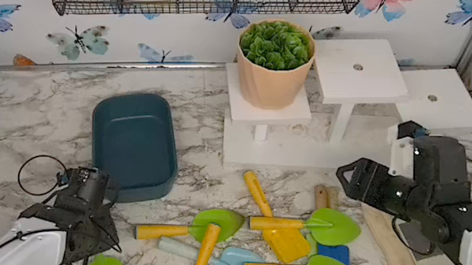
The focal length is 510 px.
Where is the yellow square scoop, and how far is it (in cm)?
(289, 245), 93.9 cm
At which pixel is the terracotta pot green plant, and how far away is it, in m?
(275, 56), 0.856 m
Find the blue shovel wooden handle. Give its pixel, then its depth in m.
(326, 198), 0.981 m
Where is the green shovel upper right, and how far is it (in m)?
(332, 227), 0.942 m
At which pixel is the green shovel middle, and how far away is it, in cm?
(230, 223), 96.2 cm
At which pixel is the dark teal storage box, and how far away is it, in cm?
(139, 128), 110.6 cm
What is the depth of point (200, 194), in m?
1.01
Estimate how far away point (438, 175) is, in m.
0.67
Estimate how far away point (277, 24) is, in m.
0.90
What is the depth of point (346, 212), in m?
0.99
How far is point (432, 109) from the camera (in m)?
0.95
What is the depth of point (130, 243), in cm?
95.1
